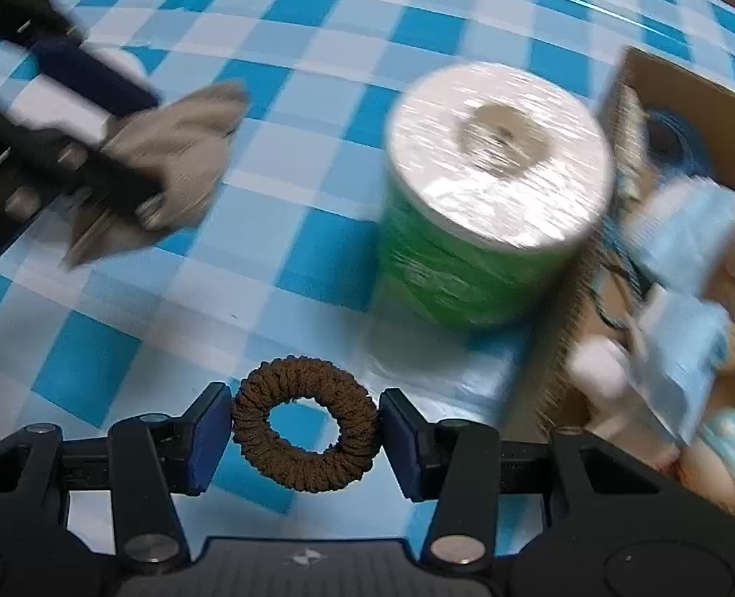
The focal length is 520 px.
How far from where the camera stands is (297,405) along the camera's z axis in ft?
0.85

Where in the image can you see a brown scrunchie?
(301, 444)

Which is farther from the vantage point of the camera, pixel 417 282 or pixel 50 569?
pixel 417 282

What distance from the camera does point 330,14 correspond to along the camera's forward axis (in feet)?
1.27

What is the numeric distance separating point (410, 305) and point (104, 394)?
176mm

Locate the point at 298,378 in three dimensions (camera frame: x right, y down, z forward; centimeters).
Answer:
(-1.9, 2.2, 14.3)

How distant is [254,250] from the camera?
0.964ft

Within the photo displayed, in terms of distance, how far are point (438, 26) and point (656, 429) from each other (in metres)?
0.34

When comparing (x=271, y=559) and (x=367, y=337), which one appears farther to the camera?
(x=367, y=337)

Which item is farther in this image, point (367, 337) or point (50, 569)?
point (367, 337)

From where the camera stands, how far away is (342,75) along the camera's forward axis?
13.98 inches

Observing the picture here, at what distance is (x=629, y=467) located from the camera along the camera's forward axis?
0.247 ft

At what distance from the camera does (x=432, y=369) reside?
267mm

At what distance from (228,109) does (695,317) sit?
8.61 inches

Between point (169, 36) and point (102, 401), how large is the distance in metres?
0.31

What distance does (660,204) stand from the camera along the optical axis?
26.2 centimetres

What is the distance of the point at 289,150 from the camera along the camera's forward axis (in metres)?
0.33

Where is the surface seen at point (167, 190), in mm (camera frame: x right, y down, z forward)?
(-59, -32, 143)
